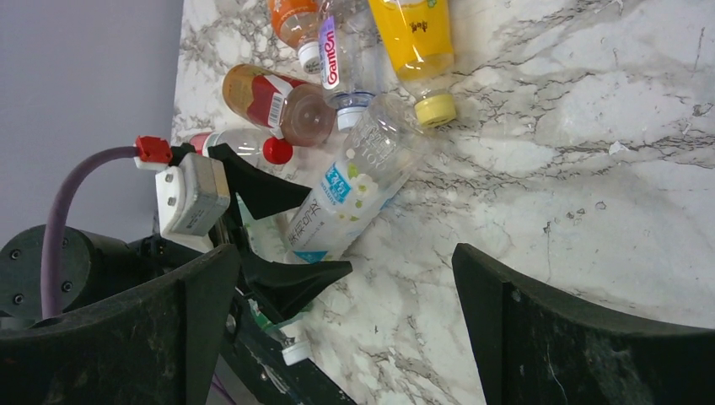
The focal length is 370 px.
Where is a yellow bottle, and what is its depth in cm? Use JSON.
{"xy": [413, 20], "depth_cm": 26.9}
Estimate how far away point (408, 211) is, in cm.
33.9
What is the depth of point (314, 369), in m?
0.438
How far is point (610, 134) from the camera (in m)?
0.230
